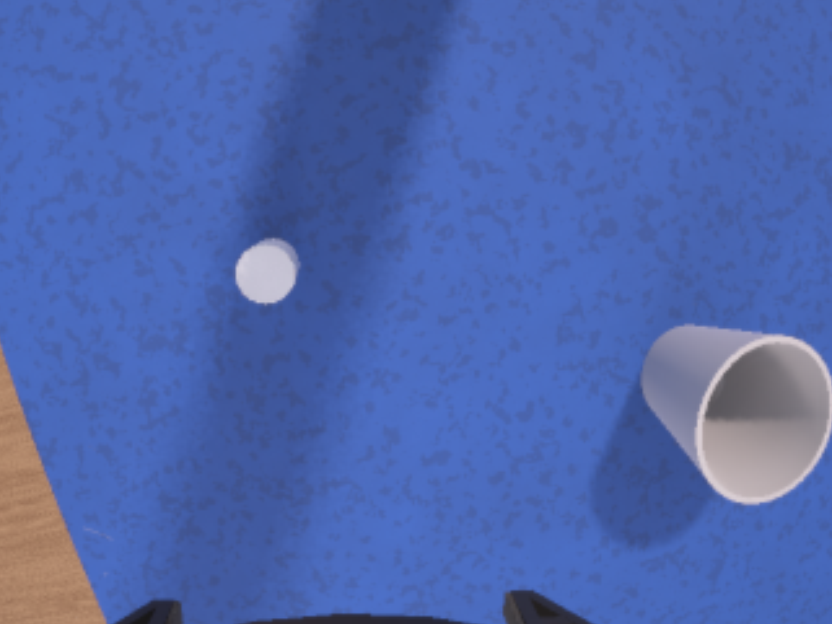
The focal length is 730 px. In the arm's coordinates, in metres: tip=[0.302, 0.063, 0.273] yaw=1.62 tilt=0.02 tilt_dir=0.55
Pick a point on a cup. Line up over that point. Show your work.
Cup: pixel (747, 410)
Spot straight below the gripper: (332, 345)
Gap right in the picture ≈ 0.227 m
Gap up in the picture ≈ -0.031 m
Picture right, in the arm's axes = (cos(yaw), sin(yaw)) = (cos(1.62), sin(1.62)) = (-0.049, 0.999)
Picture up, in the arm's axes = (-sin(yaw), cos(yaw)) = (-0.999, -0.049)
Move = gap right · picture right + gap up · picture up = 0.227 · (-0.049, 0.999) + (-0.031) · (-0.999, -0.049) = (0.020, 0.228) m
Target = tip + move = (0.302, 0.063) + (0.020, 0.228) = (0.322, 0.291) m
Distance to move = √(0.020² + 0.228²) = 0.229 m
Lined up already (within 0.02 m)? 0.229 ≥ 0.02, so no
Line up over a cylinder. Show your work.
Cylinder: pixel (268, 270)
Spot straight below the gripper: (332, 345)
Gap right in the picture ≈ -0.028 m
Gap up in the picture ≈ 0.044 m
Picture right, in the arm's axes = (cos(yaw), sin(yaw)) = (cos(1.62), sin(1.62)) = (-0.049, 0.999)
Picture up, in the arm's axes = (-sin(yaw), cos(yaw)) = (-0.999, -0.049)
Move = gap right · picture right + gap up · picture up = -0.028 · (-0.049, 0.999) + 0.044 · (-0.999, -0.049) = (-0.043, -0.030) m
Target = tip + move = (0.302, 0.063) + (-0.043, -0.030) = (0.259, 0.033) m
Distance to move = √((-0.043)² + (-0.030)²) = 0.052 m
Lined up already (within 0.02 m)? 0.052 ≥ 0.02, so no
